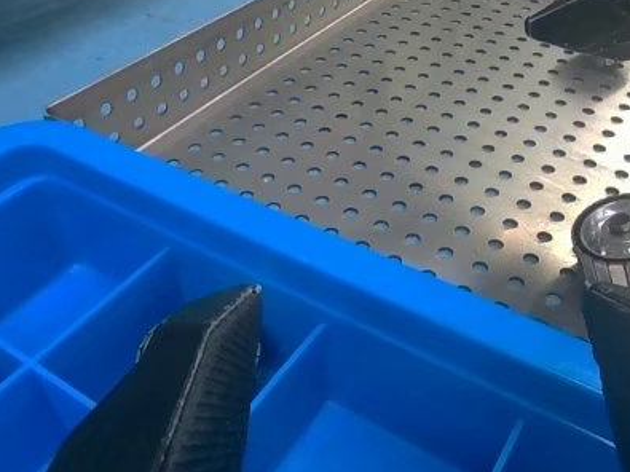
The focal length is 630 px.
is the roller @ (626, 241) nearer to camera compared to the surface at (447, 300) No
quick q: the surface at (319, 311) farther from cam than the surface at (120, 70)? No
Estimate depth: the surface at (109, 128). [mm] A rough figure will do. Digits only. 306
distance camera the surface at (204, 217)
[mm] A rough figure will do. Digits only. 178
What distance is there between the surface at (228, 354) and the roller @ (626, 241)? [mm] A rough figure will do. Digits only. 185
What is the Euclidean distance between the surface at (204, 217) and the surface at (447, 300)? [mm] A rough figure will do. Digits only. 72
